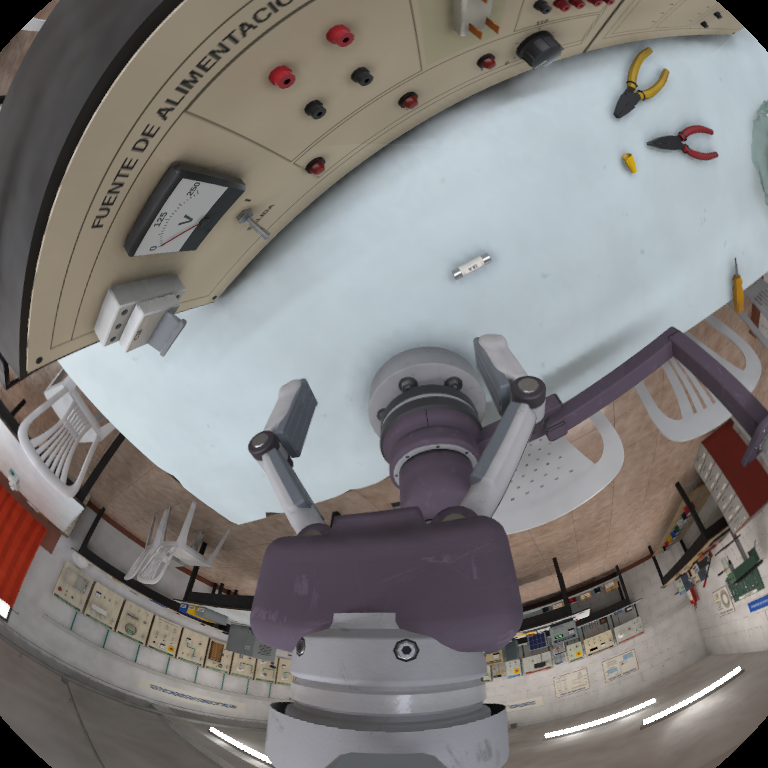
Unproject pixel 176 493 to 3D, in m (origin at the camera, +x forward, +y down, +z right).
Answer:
(2.104, 0.946, -1.792)

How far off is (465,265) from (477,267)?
1.5 centimetres

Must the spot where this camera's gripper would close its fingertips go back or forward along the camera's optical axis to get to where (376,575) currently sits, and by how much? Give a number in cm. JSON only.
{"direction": "back", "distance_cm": 8.1}

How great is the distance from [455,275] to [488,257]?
4.7 centimetres

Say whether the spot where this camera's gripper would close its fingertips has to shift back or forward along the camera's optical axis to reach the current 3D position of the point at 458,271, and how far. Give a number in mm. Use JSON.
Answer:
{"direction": "forward", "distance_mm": 214}

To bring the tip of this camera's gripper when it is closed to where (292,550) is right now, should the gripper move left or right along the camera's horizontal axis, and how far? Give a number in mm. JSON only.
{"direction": "left", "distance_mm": 22}

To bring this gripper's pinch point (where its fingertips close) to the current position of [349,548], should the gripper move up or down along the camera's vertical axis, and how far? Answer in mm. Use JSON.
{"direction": "down", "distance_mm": 34}

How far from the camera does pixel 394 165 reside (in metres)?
0.28

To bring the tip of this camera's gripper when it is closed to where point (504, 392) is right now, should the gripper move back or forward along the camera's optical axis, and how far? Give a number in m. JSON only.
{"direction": "back", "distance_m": 0.033}

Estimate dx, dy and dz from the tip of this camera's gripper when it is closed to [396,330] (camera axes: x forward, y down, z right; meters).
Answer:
(0.276, -0.070, 0.014)

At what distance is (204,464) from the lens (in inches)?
23.36

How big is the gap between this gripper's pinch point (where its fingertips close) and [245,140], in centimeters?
18.1

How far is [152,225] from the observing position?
0.435 ft

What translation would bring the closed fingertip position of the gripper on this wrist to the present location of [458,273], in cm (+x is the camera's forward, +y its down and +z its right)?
(21.5, -13.1, 8.7)

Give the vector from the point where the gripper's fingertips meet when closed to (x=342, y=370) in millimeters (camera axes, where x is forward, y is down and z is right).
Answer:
(314, -18, -63)

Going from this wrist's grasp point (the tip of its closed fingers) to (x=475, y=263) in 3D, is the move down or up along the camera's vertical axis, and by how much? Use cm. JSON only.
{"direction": "up", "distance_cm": 14.3}

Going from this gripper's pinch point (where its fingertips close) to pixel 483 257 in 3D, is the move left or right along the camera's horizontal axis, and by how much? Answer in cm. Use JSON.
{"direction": "right", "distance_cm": 11.6}

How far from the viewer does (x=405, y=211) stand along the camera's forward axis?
1.034 feet

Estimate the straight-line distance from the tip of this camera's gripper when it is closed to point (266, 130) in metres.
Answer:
0.18
